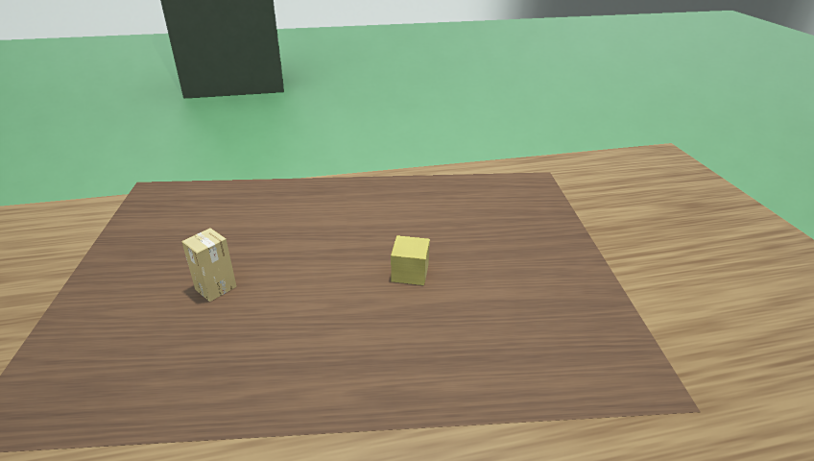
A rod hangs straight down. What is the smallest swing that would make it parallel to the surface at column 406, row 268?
about 0°
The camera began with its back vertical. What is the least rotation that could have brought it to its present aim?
about 35°
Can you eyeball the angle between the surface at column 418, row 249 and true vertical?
about 90°
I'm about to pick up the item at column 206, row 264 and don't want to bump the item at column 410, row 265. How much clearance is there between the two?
about 15.8 centimeters
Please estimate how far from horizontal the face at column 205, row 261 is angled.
about 90°
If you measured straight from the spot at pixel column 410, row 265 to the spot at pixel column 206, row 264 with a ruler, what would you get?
about 19.7 centimeters
